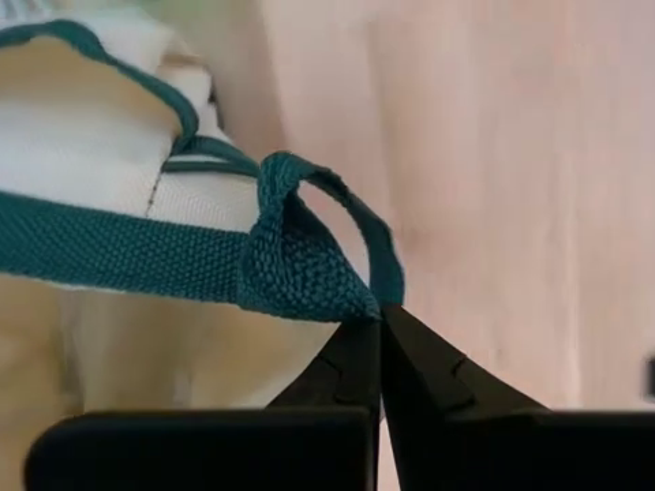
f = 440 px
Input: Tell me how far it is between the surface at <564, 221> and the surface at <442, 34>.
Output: ~11 cm.
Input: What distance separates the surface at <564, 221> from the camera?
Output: ~23 cm.
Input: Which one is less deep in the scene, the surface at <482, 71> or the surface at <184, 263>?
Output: The surface at <184, 263>.
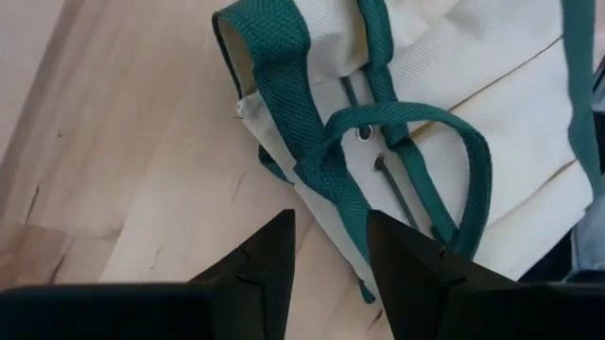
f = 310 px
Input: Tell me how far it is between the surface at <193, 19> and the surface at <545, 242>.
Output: ~23 cm.
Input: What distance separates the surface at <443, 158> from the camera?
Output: ~15 cm.
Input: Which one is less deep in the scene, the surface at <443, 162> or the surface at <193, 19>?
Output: The surface at <193, 19>.
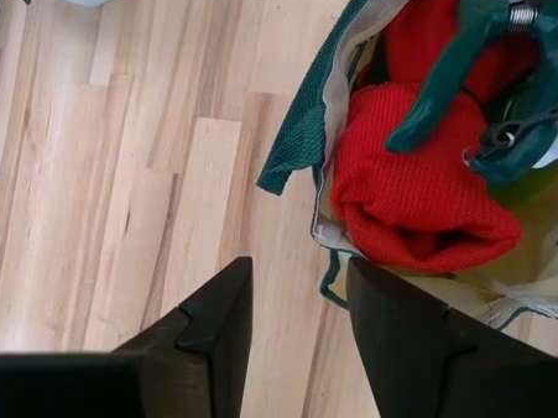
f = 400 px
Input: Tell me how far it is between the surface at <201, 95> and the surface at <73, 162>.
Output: ~14 cm.
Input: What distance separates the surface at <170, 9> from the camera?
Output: ~35 cm.
